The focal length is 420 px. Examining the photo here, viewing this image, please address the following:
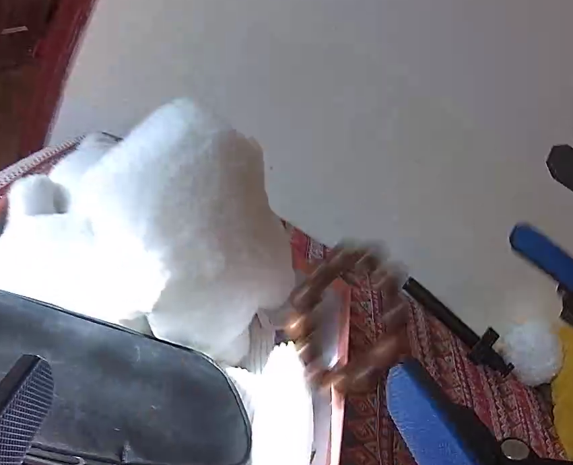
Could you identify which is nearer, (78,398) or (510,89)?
(78,398)

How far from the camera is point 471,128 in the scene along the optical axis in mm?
744

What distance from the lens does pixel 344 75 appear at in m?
0.726

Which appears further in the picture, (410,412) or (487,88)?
(487,88)

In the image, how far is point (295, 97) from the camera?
29.56 inches

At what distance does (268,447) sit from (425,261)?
0.718 metres

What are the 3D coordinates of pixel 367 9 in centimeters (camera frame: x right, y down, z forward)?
(15.9, -39.8, 66.5)

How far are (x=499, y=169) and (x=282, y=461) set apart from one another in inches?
29.40

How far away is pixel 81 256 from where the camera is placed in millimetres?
243

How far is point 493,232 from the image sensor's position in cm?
83.6

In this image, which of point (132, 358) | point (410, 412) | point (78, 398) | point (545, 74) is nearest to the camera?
point (410, 412)

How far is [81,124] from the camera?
803mm

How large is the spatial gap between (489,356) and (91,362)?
2.691 ft

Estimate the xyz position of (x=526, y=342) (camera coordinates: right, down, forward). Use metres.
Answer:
(0.575, 0.248, 0.836)

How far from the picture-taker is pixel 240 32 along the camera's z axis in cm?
70.2

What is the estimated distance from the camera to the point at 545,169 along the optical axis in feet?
2.490

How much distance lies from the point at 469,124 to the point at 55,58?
853 mm

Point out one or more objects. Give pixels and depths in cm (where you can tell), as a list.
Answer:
- black zip case (81, 391): 17.0 cm
- bead bracelet (343, 317)
- white pom-pom (532, 350): 82.9 cm
- black rod (451, 317): 80.9 cm
- white plush toy (161, 229): 24.2 cm
